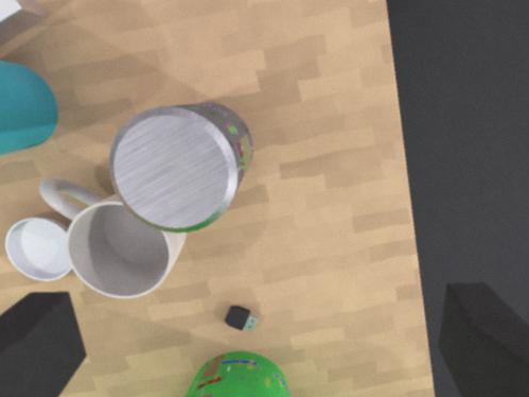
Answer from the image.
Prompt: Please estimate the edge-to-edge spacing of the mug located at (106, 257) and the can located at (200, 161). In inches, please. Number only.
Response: 0.7

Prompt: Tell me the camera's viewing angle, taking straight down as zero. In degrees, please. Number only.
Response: 14

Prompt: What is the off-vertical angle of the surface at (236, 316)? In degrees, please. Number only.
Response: 88

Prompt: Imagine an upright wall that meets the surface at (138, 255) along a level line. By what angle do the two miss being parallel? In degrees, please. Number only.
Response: 90

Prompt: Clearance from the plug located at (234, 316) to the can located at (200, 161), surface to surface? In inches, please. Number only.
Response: 4.1

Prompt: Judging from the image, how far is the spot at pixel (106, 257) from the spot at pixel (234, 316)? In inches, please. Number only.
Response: 4.6

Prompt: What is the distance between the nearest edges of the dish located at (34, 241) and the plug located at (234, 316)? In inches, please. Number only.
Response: 5.2

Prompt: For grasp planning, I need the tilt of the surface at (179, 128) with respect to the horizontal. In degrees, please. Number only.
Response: 0

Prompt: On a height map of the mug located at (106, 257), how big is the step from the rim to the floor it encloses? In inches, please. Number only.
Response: 2.2

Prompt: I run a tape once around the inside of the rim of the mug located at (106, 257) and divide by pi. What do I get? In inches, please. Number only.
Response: 2.7

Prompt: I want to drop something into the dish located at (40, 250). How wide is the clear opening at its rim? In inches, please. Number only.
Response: 2.0

